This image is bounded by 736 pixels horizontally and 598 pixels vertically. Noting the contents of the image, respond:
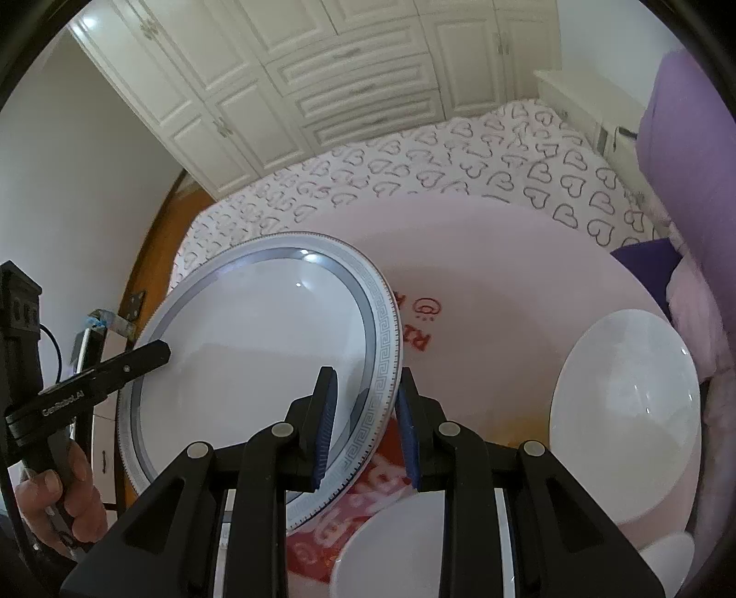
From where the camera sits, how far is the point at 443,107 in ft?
4.161

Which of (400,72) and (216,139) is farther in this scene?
(216,139)

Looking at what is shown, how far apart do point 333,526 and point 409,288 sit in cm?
19.1

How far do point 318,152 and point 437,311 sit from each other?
165.5cm

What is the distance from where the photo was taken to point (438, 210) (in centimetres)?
24.5

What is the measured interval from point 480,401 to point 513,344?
1.78 inches

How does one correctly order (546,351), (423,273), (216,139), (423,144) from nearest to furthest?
(546,351) → (423,273) → (423,144) → (216,139)

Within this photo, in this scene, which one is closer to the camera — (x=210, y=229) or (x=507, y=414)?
(x=507, y=414)

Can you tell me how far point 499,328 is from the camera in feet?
0.597

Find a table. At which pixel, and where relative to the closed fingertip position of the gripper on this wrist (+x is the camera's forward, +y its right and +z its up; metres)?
(423,322), offset (0.074, 0.043, 0.023)

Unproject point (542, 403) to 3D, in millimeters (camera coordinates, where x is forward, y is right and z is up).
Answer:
(150, 117, -66)

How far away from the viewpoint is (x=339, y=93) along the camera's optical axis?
120.0cm

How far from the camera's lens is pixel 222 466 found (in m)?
0.064

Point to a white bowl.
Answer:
(630, 405)

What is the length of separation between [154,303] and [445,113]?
2.232 meters

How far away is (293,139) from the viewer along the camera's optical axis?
1.443 meters

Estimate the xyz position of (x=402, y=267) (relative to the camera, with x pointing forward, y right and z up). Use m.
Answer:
(0.230, 0.033, 0.030)

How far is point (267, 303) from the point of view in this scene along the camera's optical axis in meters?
0.179

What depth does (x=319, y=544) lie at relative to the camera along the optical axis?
0.150 metres
